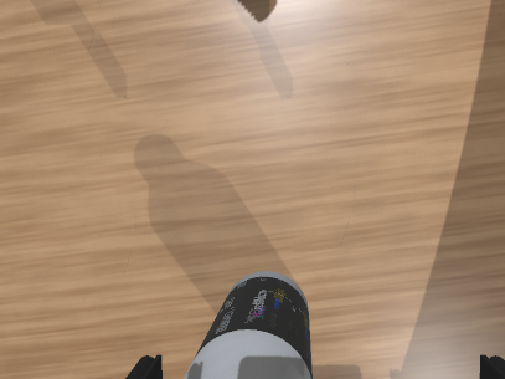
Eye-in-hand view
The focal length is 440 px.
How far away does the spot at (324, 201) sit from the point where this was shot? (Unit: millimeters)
Along the camera's viewing axis, the spot at (324, 201) is 316 mm out.

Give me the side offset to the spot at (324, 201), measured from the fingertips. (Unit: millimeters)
The off-center distance of the spot at (324, 201) from the gripper centerline is 17 mm right.

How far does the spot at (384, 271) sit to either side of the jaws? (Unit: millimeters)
The lateral move that lines the hand up with the spot at (384, 271) is 60 mm right.

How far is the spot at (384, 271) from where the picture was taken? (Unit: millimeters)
The spot at (384, 271) has a depth from the camera of 318 mm.

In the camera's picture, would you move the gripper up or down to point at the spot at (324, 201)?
To line up on the spot at (324, 201), the camera view shows the gripper should go up.

